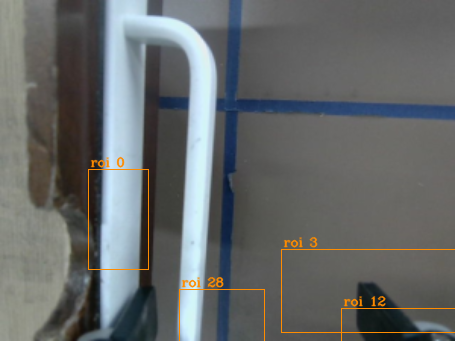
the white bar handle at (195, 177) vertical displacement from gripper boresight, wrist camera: up by 6.1 cm
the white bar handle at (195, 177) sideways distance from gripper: left by 2.3 cm
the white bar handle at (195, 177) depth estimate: 11.1 cm
